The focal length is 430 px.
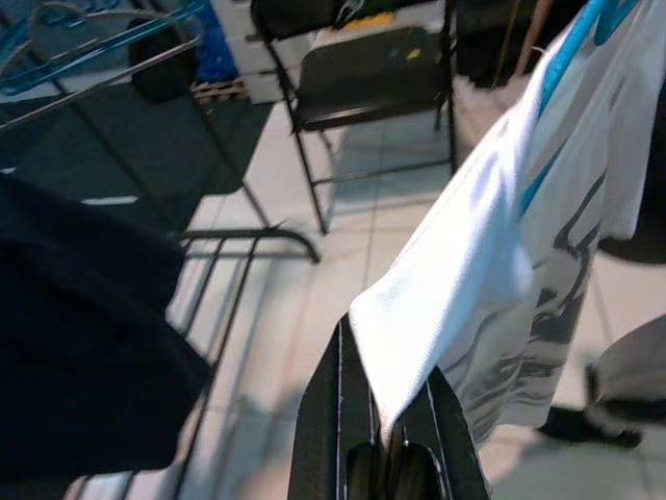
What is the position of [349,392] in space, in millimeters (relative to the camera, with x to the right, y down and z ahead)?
(2, 25, 74)

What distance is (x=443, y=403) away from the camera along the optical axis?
0.073 m

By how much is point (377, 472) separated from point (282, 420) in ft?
3.020

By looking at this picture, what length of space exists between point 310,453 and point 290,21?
981 millimetres

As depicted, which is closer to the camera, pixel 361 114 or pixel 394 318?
pixel 394 318

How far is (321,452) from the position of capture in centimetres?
6.5

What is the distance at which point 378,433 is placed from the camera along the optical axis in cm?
7.0

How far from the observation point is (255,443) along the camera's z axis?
2.951 feet

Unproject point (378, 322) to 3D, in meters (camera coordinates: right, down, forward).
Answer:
(0.008, 0.015, 0.083)

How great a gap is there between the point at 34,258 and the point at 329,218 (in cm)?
91.2

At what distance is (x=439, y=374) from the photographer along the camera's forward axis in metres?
0.077

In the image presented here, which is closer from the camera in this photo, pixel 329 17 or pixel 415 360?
pixel 415 360

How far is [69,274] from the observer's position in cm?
42.8

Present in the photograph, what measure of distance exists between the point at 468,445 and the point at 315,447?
2.5 cm

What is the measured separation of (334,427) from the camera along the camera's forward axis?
6.9 cm

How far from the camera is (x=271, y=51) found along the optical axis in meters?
0.972

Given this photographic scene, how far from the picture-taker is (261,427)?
0.917 meters

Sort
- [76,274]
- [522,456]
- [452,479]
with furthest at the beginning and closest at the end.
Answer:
[522,456]
[76,274]
[452,479]

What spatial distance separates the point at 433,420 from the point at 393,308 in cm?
2.2

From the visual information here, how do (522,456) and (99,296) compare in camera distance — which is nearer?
(99,296)

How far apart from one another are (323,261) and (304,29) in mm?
571

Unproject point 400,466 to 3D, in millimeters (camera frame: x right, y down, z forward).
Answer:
(11, 36, 70)

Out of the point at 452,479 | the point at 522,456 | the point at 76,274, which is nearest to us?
the point at 452,479
